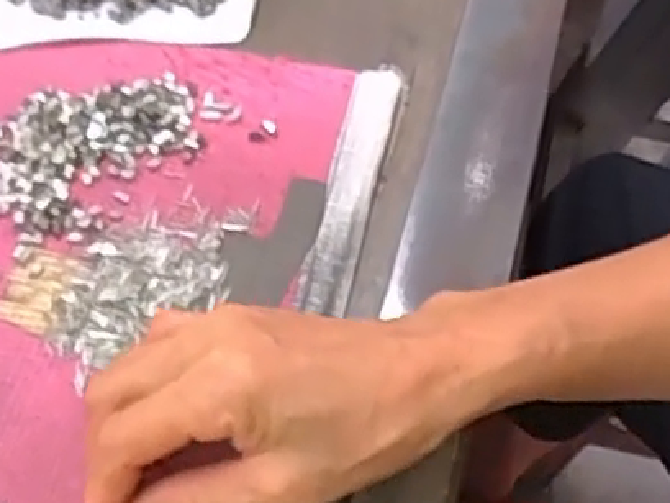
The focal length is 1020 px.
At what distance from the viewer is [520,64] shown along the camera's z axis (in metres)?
0.487

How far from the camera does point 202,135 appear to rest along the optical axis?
46.5 centimetres

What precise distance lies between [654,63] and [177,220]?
2.287 ft

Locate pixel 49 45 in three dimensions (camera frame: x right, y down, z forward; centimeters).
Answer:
(-13.8, -10.1, 50.2)

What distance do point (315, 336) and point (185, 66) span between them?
0.660ft

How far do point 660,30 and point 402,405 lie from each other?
74.0 cm

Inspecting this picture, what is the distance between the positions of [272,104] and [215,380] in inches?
7.42

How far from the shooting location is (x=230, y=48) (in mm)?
497

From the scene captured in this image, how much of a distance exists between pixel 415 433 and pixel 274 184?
15.8cm

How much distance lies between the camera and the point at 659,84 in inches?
40.10

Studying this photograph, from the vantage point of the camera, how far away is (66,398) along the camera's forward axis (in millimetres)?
408

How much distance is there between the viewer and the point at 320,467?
12.81 inches

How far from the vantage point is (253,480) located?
1.078 feet

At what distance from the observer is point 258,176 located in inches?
17.83

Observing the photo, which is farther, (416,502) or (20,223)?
(20,223)

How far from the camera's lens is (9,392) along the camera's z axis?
411 millimetres

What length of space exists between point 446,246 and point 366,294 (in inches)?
1.56

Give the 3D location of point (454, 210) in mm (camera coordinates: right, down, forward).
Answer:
(53, -18, 445)

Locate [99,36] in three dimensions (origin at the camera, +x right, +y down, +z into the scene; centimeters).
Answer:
(-11.5, -10.6, 50.5)
